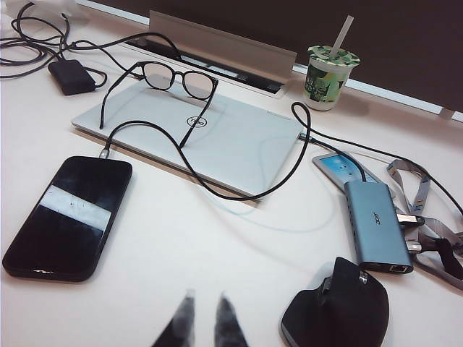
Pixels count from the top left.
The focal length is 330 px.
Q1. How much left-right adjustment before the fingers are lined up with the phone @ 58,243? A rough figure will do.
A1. 16 cm to the left

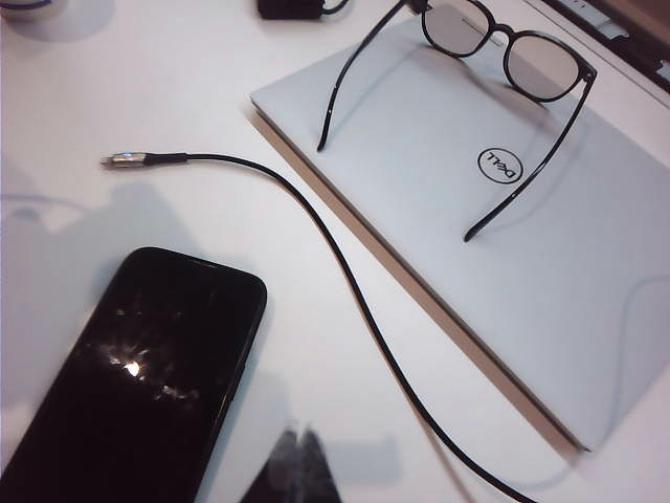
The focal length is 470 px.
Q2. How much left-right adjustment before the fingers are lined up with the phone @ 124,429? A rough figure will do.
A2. 9 cm to the left

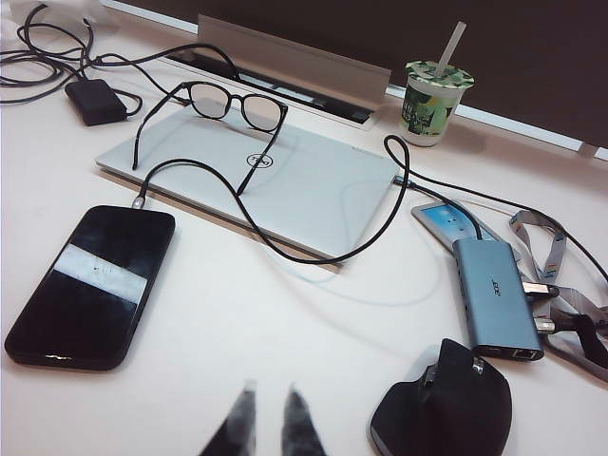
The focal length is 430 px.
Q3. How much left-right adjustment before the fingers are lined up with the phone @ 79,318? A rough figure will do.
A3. 16 cm to the left

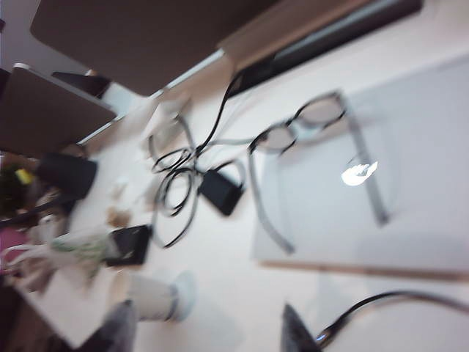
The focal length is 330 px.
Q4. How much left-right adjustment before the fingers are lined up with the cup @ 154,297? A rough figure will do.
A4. 12 cm to the left

